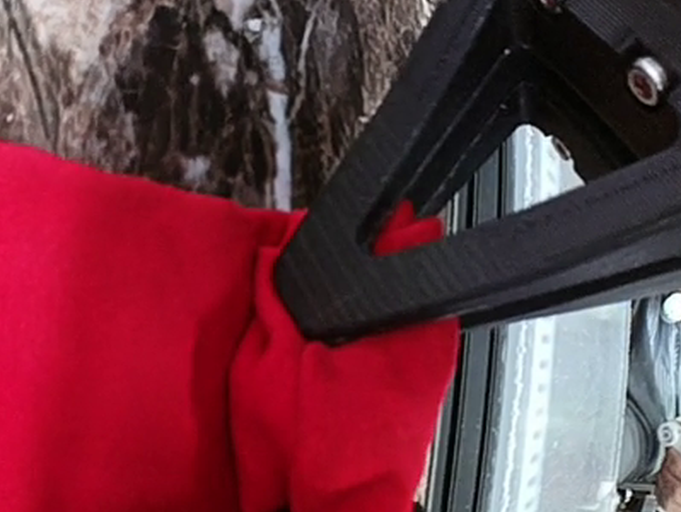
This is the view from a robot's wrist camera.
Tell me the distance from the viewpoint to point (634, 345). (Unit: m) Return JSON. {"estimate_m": 0.823}
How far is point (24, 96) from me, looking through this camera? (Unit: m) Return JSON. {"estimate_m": 0.063}
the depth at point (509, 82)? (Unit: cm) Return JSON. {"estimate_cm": 10.2}
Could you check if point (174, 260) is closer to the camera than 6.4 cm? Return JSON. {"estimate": false}
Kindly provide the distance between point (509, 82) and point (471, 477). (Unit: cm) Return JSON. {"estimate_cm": 14.0}
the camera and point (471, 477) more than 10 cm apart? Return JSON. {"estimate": true}
